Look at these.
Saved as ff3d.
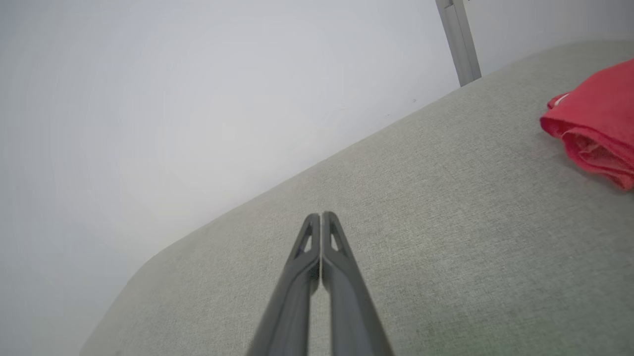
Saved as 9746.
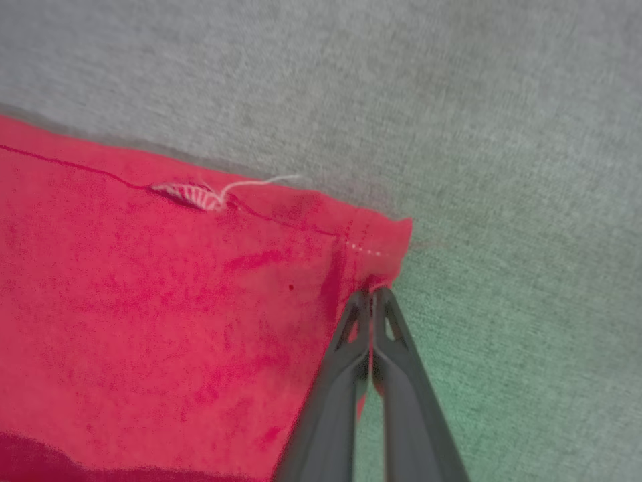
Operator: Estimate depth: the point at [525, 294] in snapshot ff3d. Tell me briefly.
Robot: It's roughly 15 cm from the lens.
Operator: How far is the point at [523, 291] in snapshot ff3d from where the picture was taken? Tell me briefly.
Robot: 15 cm.
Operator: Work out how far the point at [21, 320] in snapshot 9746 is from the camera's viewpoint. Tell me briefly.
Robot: Looks like 12 cm.
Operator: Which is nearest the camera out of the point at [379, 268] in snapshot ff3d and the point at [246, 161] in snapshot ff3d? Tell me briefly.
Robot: It's the point at [379, 268] in snapshot ff3d.
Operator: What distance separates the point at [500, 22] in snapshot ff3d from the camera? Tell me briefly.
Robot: 49 cm, roughly.
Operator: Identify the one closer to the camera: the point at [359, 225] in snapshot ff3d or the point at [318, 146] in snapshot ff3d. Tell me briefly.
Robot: The point at [359, 225] in snapshot ff3d is in front.
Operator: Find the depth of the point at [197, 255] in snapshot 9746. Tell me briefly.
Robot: Somewhere near 12 cm.
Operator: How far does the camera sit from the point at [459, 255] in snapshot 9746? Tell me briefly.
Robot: Its depth is about 12 cm.
